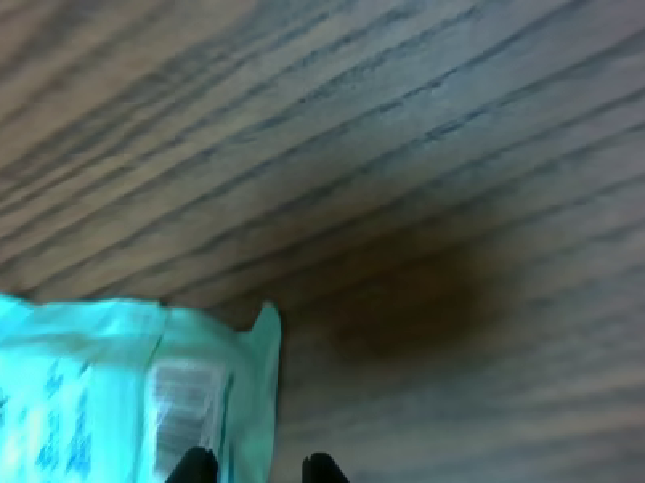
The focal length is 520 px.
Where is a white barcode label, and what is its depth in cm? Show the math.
Location: (186, 382)
Edges: (153, 418), (219, 418)
Size in the image = 219 - 153 = 66 px
True size ≈ 1.4 cm
Depth = focal length * true size / size in the image = 520 * 1.4 / 66 = 11.0 cm
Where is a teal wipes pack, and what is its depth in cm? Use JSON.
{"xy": [114, 382], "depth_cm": 11.0}
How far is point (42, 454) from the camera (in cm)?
11.2
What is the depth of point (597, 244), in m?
0.11
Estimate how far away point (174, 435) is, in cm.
10.8
